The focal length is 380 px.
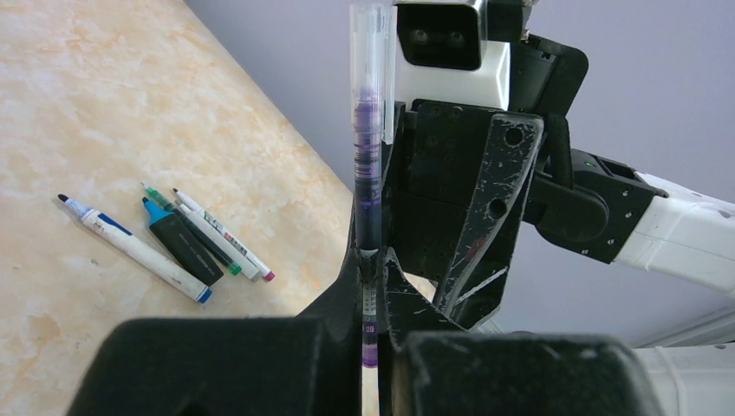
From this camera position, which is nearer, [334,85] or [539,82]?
[539,82]

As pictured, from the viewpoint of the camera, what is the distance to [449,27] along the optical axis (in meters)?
0.162

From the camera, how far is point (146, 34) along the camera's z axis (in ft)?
1.597

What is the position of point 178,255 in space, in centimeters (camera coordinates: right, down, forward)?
(-17.2, 4.2, 33.0)

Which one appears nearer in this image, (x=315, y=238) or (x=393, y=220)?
(x=393, y=220)

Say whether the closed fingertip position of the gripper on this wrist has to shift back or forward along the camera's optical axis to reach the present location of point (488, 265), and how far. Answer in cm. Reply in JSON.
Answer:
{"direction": "forward", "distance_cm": 3.7}

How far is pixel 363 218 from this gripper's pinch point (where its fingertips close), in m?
0.020

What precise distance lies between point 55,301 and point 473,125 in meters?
0.297

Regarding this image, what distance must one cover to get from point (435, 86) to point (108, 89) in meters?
0.377

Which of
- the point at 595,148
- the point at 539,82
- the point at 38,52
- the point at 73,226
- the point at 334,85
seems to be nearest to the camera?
the point at 539,82

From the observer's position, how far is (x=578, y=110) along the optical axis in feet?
1.736

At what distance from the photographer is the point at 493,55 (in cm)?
17.6

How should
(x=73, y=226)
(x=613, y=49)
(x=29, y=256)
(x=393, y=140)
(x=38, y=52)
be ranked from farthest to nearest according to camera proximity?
(x=613, y=49) → (x=38, y=52) → (x=73, y=226) → (x=29, y=256) → (x=393, y=140)

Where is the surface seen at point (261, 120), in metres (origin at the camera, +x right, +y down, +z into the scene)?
(-0.168, -0.132, 0.559)

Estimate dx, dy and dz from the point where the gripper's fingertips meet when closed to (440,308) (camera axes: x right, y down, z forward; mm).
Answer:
(28, 23, 8)

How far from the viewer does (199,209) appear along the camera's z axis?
37.6cm

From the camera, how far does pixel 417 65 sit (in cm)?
18.4

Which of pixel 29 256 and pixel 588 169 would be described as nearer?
pixel 588 169

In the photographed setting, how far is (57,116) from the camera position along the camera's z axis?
0.334m

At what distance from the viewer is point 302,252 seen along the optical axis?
0.455 m

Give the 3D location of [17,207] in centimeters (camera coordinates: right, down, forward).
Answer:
(-26.1, 0.0, 27.2)

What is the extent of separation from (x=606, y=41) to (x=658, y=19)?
0.192 ft

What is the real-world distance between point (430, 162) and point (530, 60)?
98 millimetres

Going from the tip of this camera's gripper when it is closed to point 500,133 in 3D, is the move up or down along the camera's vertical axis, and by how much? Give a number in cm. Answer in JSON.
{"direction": "up", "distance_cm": 5.2}

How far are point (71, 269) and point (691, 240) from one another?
1.412 feet

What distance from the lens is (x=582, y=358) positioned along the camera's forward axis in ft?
0.106

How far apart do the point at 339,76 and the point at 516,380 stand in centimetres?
64.4
